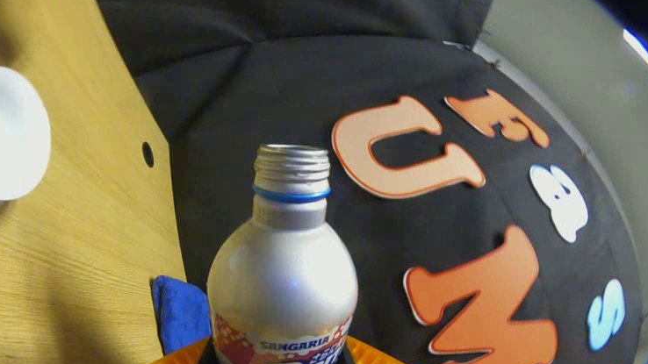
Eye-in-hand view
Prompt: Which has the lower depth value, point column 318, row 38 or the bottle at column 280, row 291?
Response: The bottle at column 280, row 291

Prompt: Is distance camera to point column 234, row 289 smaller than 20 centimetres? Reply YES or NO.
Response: YES

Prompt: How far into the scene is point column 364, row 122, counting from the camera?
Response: About 60.1 centimetres

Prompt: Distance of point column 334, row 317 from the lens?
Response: About 8.6 centimetres

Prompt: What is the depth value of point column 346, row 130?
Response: About 58.4 centimetres

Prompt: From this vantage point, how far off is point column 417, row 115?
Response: About 63.0 centimetres

